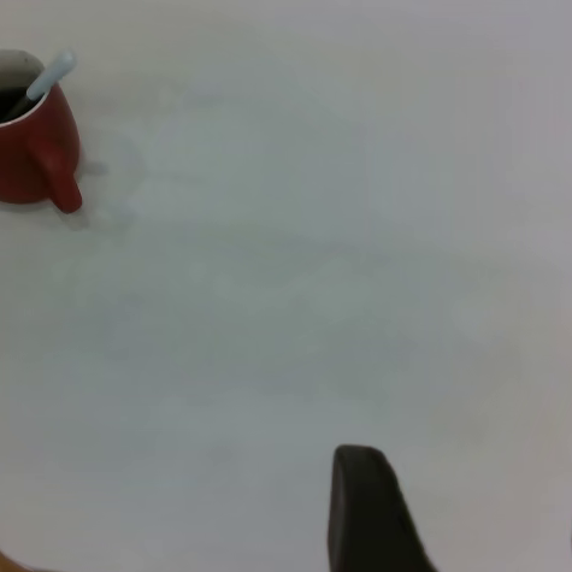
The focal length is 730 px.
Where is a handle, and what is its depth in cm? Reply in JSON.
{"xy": [48, 155], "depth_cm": 54.0}
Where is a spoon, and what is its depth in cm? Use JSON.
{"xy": [62, 65], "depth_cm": 53.3}
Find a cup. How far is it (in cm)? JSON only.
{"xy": [19, 161], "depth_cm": 54.6}
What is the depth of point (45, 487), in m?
0.479
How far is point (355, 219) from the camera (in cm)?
57.7
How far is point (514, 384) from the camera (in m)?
0.506
